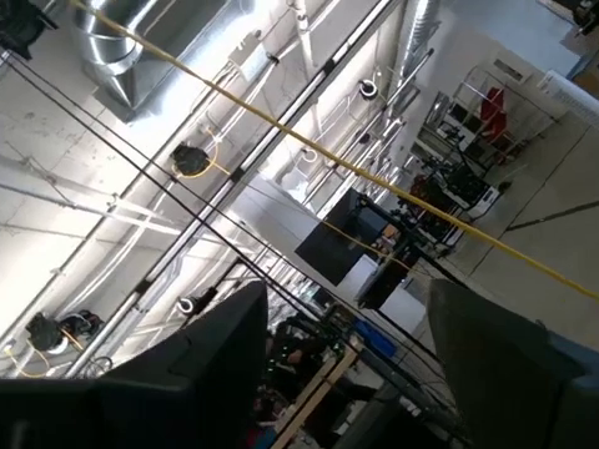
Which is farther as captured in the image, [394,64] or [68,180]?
[394,64]

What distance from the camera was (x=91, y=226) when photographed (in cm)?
324.9

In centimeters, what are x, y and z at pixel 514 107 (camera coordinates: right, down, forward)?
(257.4, -139.4, 475.8)

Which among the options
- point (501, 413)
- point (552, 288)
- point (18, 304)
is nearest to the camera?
point (501, 413)

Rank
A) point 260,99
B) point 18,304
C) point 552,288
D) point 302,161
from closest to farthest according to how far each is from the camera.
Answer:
point 552,288
point 18,304
point 260,99
point 302,161

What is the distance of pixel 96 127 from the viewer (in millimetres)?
2647

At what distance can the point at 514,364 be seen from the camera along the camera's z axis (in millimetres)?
67

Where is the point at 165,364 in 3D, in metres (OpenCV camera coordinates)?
(-0.020, 0.021, 0.062)

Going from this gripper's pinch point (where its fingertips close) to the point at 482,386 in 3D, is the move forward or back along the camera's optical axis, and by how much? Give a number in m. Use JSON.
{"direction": "back", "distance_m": 0.031}

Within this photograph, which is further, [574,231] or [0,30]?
[574,231]

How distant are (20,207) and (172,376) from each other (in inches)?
121.44

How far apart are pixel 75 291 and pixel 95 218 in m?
0.82

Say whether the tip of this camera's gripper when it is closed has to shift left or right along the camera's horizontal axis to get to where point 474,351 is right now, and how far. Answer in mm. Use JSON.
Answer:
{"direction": "right", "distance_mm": 23}

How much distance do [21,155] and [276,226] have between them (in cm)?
222.7

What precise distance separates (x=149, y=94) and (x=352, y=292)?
172.8cm

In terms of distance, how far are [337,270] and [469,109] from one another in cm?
336.8

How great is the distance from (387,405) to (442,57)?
4.29m

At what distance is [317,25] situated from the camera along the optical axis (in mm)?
3743

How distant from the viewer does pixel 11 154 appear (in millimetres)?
2307

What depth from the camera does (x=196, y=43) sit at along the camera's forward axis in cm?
239.4

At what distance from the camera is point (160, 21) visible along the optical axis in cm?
232.1

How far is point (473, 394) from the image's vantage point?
81mm

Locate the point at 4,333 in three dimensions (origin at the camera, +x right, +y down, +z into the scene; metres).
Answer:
(-2.318, 0.859, 3.189)

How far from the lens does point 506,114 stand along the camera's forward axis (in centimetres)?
481.4

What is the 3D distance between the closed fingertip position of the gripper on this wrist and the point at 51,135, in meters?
2.82

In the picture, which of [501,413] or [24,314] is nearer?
[501,413]

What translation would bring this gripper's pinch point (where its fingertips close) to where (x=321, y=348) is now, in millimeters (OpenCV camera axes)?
(148, 885, 2826)
